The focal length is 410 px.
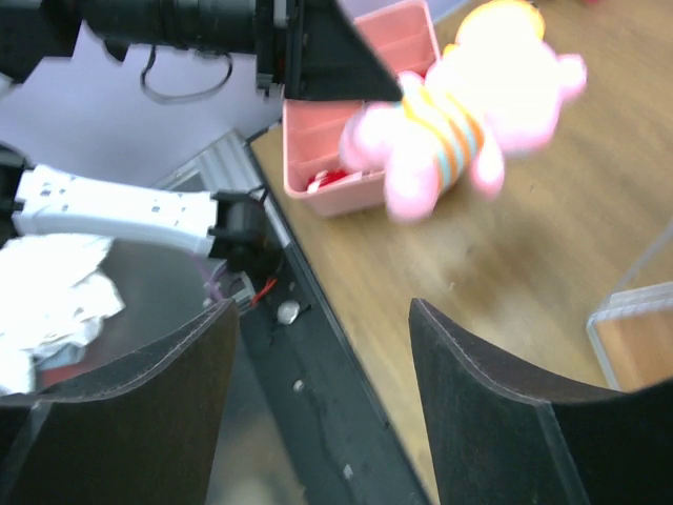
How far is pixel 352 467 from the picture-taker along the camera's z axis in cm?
47.4

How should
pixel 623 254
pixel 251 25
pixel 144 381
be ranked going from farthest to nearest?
pixel 623 254
pixel 251 25
pixel 144 381

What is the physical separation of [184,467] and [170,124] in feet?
2.291

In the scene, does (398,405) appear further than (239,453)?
No

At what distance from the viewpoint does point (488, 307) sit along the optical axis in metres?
0.496

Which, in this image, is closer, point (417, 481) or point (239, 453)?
point (417, 481)

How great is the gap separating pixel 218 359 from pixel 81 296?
675 millimetres

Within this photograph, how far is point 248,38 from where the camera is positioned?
0.836ft

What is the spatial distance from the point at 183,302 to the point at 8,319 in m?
0.303

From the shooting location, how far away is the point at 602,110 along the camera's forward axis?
0.547m

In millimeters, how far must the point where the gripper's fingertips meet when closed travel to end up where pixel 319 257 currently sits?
452

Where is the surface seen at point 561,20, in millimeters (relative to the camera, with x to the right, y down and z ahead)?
(341, -360, 627)

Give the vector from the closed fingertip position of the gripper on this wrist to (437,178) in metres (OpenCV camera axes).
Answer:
(0.078, -0.075, 0.151)

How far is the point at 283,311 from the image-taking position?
0.579m

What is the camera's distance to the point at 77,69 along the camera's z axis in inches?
22.25

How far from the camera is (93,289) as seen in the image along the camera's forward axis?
2.226 feet

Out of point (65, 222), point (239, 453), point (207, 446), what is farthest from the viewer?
point (239, 453)

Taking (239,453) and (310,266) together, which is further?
(310,266)

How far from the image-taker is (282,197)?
667 mm

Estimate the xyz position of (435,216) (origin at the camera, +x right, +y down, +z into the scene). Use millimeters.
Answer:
(132, -53, 566)

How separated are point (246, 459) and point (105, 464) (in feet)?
1.673

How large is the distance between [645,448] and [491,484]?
0.039m

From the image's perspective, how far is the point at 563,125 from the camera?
557mm

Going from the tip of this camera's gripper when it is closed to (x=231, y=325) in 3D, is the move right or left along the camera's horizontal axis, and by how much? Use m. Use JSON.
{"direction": "left", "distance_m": 0.031}

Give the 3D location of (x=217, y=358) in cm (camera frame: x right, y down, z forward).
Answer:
(-3.7, 3.1, 12.4)

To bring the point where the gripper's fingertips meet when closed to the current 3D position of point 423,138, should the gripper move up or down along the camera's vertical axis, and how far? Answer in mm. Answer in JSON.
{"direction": "up", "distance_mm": 102}

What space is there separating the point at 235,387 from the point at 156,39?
0.440 m
